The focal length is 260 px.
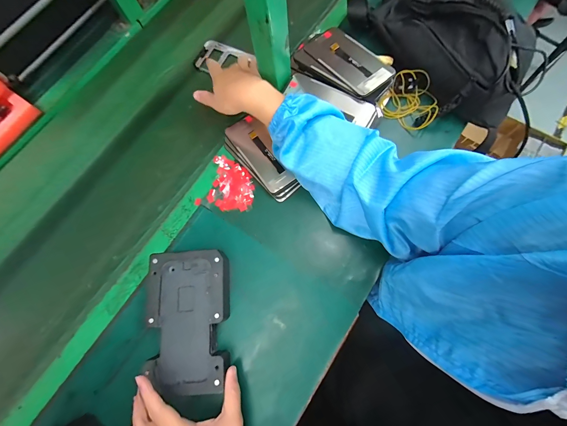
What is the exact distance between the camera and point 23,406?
38.1 centimetres

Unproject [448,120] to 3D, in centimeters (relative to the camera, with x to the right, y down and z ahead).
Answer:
(28.8, -16.1, 45.4)

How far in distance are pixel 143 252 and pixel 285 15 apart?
0.424 metres

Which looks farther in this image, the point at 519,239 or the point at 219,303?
the point at 219,303

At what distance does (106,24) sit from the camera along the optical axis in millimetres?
573

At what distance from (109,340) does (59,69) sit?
57.0cm

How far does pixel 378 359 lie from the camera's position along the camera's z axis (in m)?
0.437

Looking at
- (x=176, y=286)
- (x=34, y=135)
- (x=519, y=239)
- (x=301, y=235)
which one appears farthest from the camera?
(x=34, y=135)

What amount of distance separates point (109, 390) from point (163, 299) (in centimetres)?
16.5

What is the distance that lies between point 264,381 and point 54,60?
2.496ft

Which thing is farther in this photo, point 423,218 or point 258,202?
point 258,202

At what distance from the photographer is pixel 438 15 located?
432 millimetres

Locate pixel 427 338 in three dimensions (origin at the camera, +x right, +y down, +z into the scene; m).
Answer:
(0.151, 0.130, 0.271)

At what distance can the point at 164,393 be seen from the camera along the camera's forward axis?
346 mm

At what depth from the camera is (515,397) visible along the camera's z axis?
0.166 m

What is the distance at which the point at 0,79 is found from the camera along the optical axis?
20.18 inches

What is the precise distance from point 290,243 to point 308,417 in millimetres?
310

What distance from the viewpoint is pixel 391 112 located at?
473 millimetres

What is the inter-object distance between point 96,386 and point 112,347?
0.063 meters

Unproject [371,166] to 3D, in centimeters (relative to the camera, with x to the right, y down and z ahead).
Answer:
(11.6, -6.1, 34.3)

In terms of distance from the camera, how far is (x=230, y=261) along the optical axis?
420 mm

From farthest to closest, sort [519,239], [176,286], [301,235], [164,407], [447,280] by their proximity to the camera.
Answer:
[301,235] → [176,286] → [164,407] → [447,280] → [519,239]
